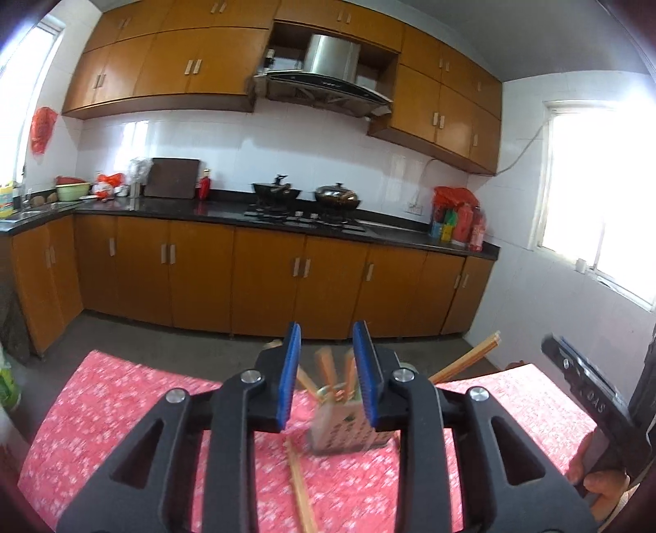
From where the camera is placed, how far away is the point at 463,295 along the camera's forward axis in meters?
1.792

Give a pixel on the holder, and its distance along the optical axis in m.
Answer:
[336, 427], 0.277 m

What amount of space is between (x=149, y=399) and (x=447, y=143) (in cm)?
208.9

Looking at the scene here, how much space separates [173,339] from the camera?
130.4cm

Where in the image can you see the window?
(603, 197)

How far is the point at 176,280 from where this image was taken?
126.0cm

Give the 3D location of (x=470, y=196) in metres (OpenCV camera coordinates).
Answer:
(1.282, -0.641, 1.933)

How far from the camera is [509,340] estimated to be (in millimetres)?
1533

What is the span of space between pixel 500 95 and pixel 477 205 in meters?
1.156

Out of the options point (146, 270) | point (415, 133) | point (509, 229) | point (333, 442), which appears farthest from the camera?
point (509, 229)

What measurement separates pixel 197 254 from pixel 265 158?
0.889 metres

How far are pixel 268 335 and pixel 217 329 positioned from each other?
0.327m

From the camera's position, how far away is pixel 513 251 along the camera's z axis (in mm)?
1598

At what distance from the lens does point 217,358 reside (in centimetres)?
128.1

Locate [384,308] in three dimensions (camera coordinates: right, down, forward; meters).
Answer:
(0.386, 0.275, 1.649)

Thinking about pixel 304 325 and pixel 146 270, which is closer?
pixel 146 270

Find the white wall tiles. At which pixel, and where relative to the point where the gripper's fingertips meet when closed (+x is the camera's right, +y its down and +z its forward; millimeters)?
(230, 152), offset (-708, -879, 1479)

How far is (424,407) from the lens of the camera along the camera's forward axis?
6.3 cm

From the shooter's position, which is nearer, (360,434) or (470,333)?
(360,434)

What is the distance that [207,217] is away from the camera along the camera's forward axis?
120.0 centimetres
